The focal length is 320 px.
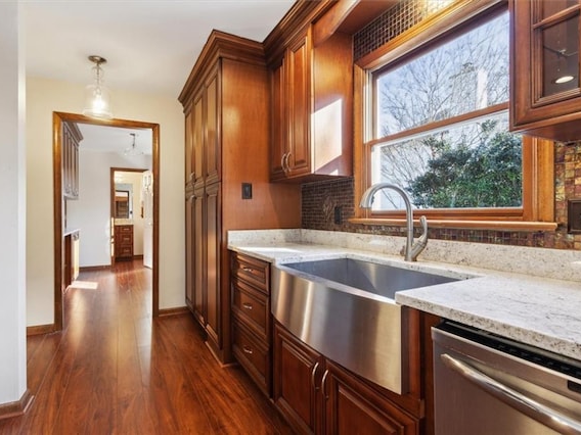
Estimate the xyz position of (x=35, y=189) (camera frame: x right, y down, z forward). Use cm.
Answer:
(-245, -27, 295)

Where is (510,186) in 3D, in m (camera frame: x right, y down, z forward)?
(0.97, -0.14, 1.42)

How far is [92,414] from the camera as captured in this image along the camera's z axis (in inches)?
68.1

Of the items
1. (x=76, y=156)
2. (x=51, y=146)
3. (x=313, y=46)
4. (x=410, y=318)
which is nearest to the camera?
(x=410, y=318)

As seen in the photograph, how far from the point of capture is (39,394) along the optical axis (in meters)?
1.90

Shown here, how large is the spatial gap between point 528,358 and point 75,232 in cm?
580

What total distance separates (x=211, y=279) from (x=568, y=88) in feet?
7.60

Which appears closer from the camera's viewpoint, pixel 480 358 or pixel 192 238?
pixel 480 358

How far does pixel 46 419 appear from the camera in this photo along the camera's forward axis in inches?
66.2

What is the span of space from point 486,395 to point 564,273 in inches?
27.9

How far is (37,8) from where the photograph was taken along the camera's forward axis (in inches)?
78.1

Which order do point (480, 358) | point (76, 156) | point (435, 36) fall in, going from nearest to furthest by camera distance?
1. point (480, 358)
2. point (435, 36)
3. point (76, 156)

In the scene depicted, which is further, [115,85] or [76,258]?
[76,258]

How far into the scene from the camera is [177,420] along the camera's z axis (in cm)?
168

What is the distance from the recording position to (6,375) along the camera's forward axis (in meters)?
1.71

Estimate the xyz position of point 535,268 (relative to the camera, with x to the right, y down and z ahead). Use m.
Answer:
(0.93, 0.19, 1.22)

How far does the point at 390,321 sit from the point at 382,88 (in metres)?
1.68

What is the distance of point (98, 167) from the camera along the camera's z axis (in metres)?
6.30

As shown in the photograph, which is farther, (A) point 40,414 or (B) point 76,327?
(B) point 76,327

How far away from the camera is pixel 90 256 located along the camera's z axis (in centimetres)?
616

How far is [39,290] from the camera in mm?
2954

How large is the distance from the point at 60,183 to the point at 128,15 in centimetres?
184

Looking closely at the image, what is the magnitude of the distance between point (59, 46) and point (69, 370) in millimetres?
2472
